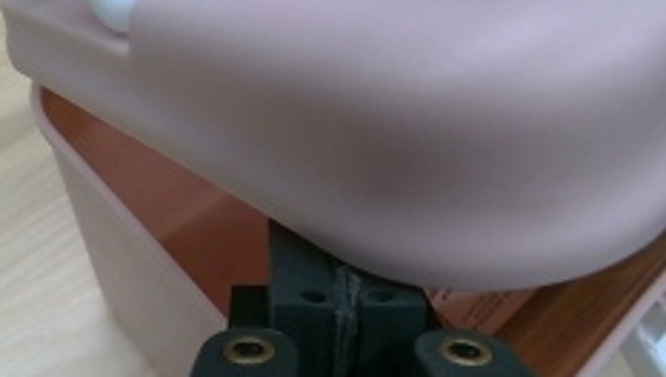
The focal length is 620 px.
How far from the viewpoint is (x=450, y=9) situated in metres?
0.08

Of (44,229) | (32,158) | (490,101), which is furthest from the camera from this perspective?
(32,158)

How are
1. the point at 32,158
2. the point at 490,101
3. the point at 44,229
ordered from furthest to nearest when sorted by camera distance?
the point at 32,158
the point at 44,229
the point at 490,101

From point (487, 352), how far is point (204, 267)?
215 mm

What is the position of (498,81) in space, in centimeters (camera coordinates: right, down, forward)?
(1.8, -1.2, 7.1)

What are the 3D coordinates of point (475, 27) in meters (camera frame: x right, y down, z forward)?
(0.016, -0.019, 0.075)

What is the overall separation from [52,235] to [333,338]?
0.767 ft

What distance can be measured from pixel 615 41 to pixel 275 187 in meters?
0.04

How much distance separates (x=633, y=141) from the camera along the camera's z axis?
7.9 cm

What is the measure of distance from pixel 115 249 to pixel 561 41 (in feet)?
0.48

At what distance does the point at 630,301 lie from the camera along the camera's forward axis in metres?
0.17

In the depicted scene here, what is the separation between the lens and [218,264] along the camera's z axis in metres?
0.28

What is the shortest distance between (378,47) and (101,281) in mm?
192

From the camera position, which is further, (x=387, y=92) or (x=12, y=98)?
(x=12, y=98)

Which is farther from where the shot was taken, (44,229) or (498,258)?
(44,229)

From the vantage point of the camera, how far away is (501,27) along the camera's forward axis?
0.07 metres

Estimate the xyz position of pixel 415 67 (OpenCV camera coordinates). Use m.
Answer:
(0.009, -0.014, 0.073)

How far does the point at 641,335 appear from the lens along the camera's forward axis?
0.548ft

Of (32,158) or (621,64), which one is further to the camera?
(32,158)

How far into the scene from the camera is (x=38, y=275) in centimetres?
26.1

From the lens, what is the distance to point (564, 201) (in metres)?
0.08

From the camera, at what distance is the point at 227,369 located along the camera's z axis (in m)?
0.07
